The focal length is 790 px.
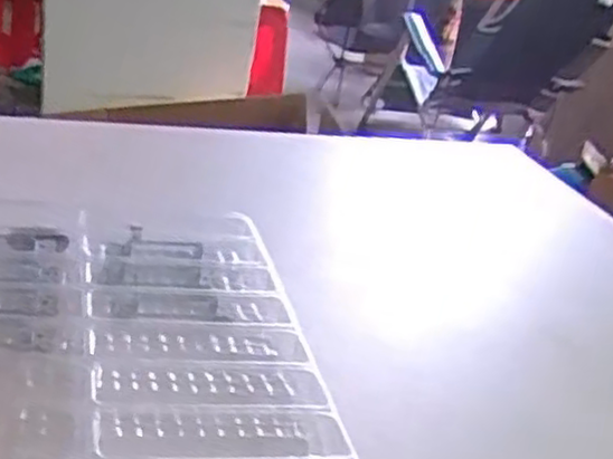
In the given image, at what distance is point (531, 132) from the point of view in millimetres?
2817

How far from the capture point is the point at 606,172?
7.980ft

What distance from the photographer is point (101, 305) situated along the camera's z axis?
66.7cm

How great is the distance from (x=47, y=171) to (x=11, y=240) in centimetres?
27.6

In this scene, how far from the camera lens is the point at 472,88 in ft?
8.597

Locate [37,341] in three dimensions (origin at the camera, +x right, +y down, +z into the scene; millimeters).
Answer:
(-209, 85, 591)

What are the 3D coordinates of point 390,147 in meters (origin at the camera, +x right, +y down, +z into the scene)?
(0.111, -0.108, 1.163)

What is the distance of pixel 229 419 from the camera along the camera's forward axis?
1.761 ft

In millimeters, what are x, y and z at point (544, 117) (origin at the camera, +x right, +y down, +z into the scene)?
(716, -330, 2700)

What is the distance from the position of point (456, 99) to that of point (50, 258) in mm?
2217

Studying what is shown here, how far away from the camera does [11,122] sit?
1.018 metres

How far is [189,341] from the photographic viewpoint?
2.061 ft

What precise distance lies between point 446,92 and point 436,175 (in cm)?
166.3

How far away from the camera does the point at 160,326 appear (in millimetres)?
629

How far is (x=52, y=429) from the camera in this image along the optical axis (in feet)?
1.638

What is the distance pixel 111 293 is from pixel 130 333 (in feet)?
0.191

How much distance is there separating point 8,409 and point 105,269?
0.708 ft
